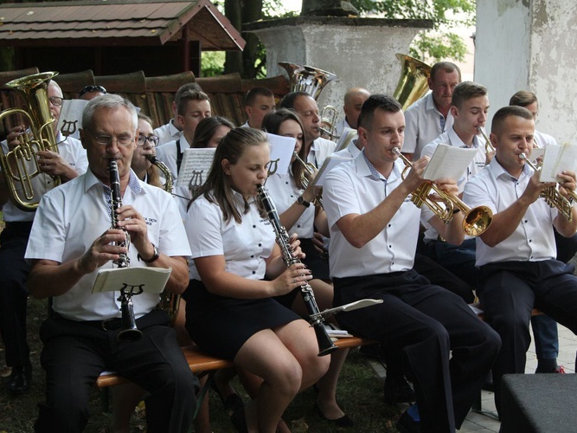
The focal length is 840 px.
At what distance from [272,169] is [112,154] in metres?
1.31

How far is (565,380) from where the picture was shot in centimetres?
311

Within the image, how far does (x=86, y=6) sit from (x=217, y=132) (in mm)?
5190

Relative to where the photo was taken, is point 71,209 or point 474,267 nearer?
point 71,209

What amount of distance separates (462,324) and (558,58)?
15.3ft

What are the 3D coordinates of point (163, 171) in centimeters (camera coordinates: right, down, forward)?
(-72, -26, 487)

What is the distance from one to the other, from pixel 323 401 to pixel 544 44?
4839mm

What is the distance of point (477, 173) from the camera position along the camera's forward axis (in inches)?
200

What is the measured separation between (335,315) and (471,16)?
1876cm

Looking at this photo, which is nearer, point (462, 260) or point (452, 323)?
point (452, 323)

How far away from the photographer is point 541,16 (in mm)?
7893

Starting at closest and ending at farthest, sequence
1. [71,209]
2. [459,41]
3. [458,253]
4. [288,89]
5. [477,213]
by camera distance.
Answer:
[71,209], [477,213], [458,253], [288,89], [459,41]

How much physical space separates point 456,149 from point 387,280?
79 cm

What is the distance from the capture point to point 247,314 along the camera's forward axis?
3.94m

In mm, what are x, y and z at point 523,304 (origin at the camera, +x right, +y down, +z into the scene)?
(1259, 470, 4481)

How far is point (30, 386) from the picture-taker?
4.96 m

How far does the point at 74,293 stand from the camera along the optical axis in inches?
140

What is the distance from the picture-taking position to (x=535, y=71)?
7.92m

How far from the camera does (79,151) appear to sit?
5214 millimetres

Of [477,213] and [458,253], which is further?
[458,253]

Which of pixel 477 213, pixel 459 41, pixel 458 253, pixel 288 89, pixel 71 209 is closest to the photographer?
pixel 71 209

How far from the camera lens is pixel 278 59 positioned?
8.63 m

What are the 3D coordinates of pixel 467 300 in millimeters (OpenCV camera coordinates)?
(1063, 495, 4971)
